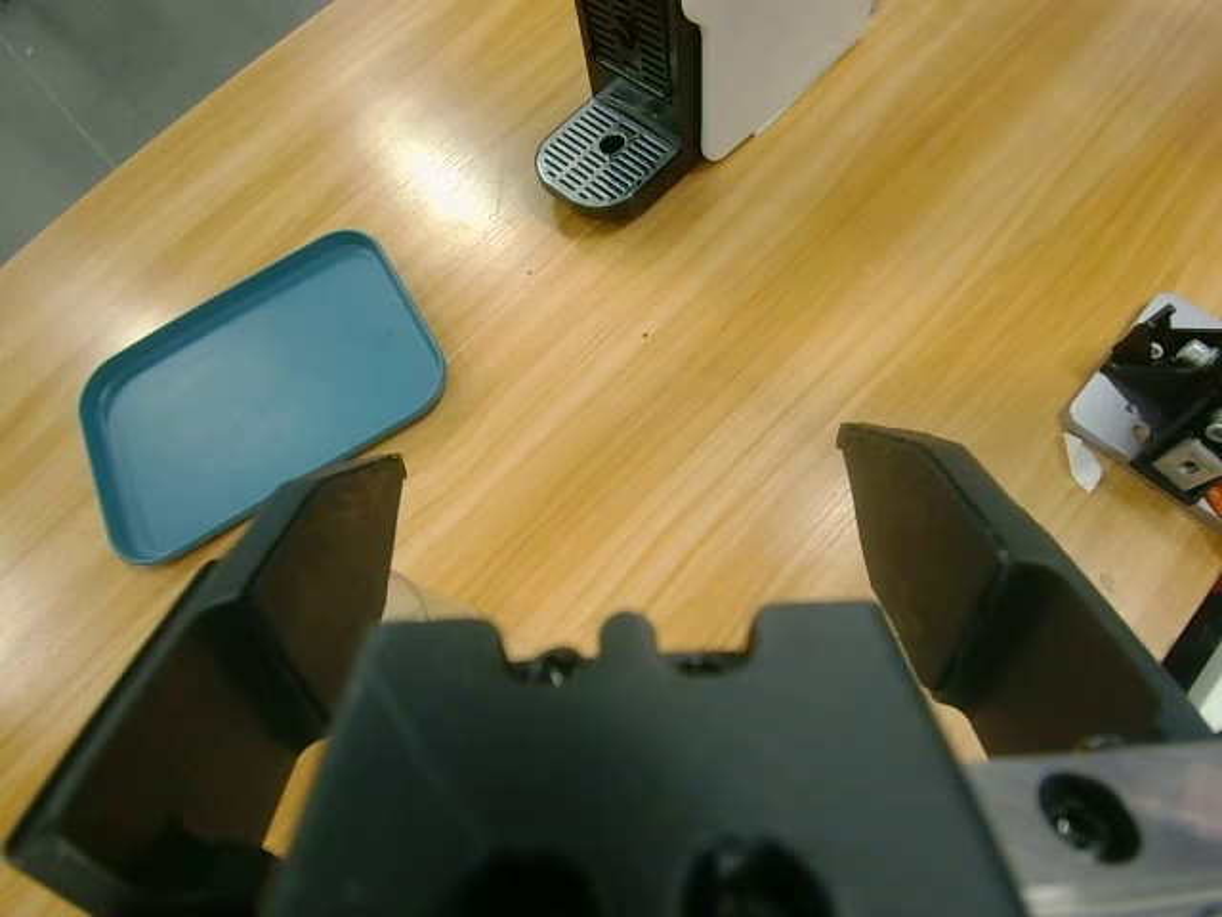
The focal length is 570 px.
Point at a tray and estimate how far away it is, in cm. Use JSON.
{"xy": [249, 390], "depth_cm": 39.1}
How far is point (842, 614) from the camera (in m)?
0.058
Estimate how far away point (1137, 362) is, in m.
0.304
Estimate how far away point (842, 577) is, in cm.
30.8
